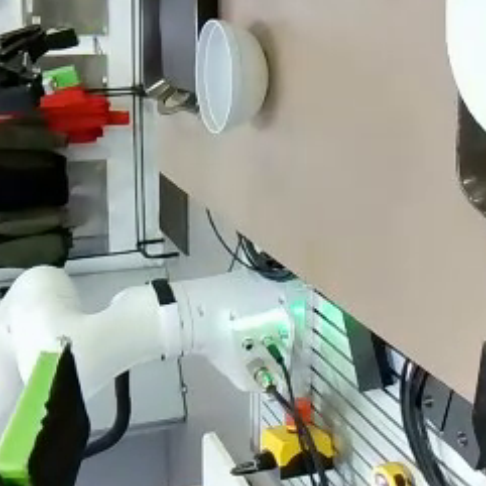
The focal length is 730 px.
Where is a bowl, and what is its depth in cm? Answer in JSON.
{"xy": [228, 57], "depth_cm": 71.3}
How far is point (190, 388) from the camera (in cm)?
415.9
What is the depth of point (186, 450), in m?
4.275
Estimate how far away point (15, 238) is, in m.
4.016
